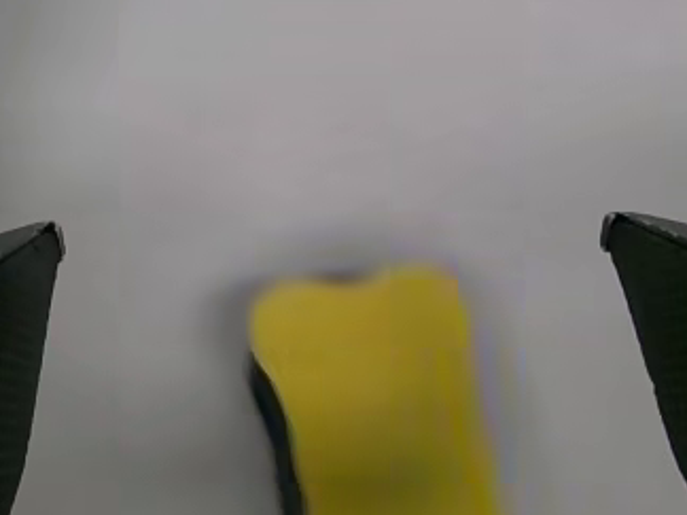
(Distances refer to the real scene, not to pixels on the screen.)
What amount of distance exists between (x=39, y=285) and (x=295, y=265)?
0.273ft

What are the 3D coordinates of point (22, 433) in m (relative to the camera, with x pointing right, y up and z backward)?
(-0.034, -0.019, -0.087)

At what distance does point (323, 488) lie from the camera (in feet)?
0.49

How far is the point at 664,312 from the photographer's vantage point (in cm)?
9.6

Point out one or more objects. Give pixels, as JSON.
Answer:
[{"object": "eraser", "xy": [393, 465]}]

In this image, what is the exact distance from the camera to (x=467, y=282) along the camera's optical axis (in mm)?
172

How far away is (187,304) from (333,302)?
29mm

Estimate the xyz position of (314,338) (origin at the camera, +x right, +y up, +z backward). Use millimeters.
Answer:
(-6, -15, -163)

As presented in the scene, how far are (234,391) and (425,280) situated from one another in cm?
4.3

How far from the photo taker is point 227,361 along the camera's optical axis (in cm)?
16.2

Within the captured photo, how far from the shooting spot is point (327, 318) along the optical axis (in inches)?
6.48

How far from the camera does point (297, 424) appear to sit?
0.15 meters

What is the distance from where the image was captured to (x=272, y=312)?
0.539ft

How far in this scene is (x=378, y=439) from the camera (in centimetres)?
15.4
